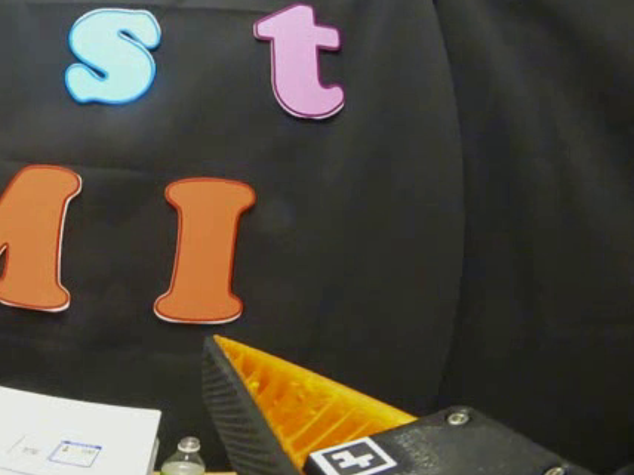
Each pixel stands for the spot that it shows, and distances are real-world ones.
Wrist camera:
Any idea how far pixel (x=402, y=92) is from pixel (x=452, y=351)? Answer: 58.8 cm
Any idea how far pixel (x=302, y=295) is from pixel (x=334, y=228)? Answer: 14.2 cm
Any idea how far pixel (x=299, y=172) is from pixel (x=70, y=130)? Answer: 42.4 cm
